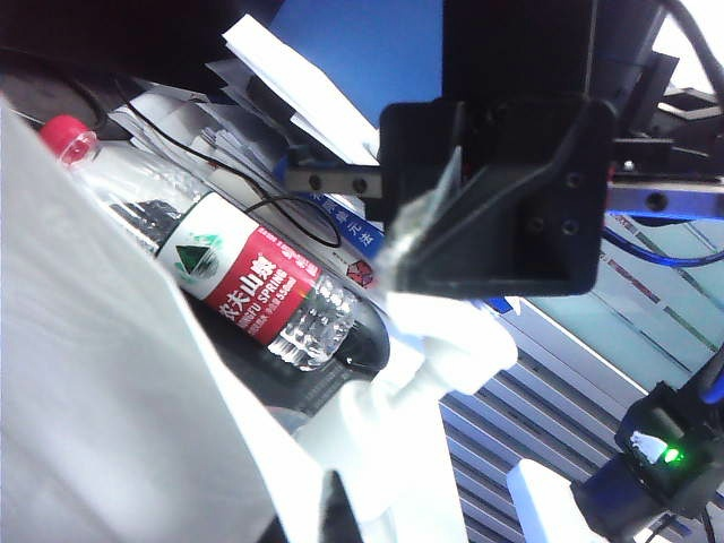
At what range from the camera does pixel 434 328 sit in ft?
0.38

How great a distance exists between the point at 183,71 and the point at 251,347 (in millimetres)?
351

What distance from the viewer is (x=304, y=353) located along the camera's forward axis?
0.33 meters

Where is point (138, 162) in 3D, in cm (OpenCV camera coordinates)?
(-15.9, -7.5, 35.1)

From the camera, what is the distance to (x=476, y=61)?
0.574ft

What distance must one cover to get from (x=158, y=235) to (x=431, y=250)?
0.813ft

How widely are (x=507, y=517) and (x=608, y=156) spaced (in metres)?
1.09

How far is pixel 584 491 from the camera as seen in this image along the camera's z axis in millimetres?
486

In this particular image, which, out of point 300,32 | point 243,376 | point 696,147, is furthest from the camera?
point 300,32

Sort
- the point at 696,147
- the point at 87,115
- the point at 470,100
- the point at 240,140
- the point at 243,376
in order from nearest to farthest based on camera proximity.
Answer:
the point at 470,100
the point at 696,147
the point at 243,376
the point at 87,115
the point at 240,140

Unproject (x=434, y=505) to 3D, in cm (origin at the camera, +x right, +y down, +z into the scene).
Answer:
(4.2, 15.4, 34.1)

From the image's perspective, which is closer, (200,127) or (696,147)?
(696,147)

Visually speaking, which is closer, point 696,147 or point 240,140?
point 696,147

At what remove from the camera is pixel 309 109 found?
18.37 inches

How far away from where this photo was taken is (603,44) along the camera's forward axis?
0.22 meters

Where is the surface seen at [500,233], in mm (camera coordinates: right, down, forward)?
(38, -11, 150)

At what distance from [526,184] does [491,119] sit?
47 millimetres

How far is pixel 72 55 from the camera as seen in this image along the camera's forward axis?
0.41 meters

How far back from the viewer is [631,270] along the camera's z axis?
855 millimetres

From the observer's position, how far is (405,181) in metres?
0.16

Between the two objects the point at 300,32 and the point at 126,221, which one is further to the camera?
the point at 300,32

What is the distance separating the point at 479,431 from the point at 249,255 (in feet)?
2.58

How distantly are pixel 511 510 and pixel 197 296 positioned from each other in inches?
37.96
